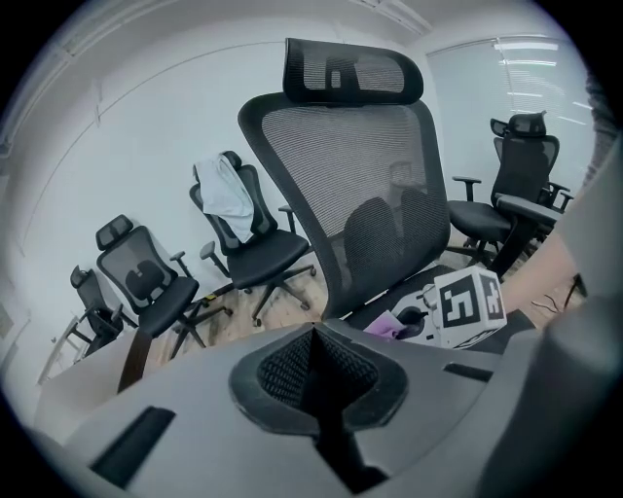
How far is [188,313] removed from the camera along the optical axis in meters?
1.031

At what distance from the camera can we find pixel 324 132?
0.816 feet

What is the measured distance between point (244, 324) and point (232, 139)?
142.0 centimetres

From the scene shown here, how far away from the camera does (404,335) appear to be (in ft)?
0.691

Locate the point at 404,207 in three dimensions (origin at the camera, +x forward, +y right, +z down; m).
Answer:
(0.316, 0.224, -0.107)

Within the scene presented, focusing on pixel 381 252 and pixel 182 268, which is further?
pixel 182 268

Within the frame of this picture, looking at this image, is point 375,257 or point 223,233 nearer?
point 375,257

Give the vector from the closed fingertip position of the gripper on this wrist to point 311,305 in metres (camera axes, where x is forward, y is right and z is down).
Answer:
(0.907, -0.008, 0.337)

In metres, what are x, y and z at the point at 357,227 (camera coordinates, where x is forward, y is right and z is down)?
(0.295, 0.094, -0.050)

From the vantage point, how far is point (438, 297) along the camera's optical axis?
0.502 ft

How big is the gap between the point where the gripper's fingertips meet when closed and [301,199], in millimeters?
208

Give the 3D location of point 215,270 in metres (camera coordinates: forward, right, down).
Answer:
(1.233, -0.903, 0.183)

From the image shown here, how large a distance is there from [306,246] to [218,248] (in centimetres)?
77.7

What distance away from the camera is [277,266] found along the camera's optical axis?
779 millimetres

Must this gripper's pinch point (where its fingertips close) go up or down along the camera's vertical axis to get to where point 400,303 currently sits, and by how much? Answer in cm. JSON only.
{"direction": "down", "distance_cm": 4.2}

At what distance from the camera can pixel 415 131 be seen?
0.282 metres

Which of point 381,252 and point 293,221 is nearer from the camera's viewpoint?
point 381,252

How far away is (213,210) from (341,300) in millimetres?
986

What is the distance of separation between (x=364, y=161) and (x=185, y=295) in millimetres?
1130

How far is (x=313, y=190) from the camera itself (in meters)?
0.261

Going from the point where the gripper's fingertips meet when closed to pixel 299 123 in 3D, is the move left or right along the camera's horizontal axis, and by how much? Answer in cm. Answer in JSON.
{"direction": "left", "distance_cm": 3.3}

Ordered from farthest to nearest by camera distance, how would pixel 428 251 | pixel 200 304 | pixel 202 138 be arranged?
1. pixel 200 304
2. pixel 202 138
3. pixel 428 251

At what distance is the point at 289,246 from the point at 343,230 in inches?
24.96

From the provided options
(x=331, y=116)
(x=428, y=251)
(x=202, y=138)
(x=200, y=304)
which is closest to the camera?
(x=331, y=116)

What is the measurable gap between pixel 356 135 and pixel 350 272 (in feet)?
0.981

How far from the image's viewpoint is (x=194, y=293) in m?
0.792

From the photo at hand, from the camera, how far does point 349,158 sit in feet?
0.879
